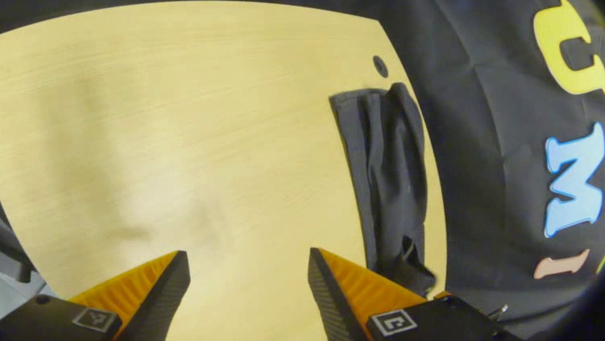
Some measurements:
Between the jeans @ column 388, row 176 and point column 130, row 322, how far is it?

Approximately 42.7 cm

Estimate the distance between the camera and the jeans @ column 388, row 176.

Approximately 43.3 cm

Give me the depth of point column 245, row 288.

Approximately 26.9 cm

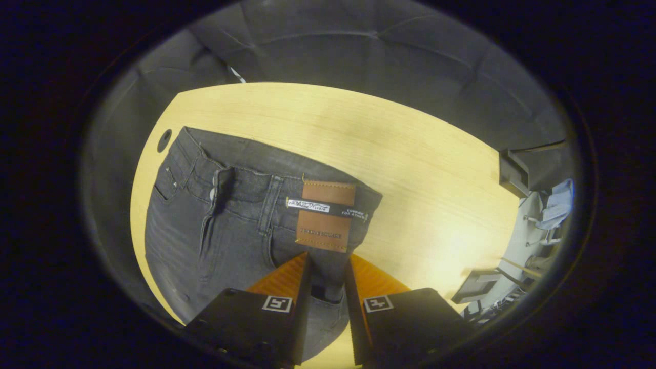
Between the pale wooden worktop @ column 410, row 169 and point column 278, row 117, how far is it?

Approximately 16.8 cm

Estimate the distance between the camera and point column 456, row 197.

Approximately 14.3 cm

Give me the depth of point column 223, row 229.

Approximately 15.0 cm

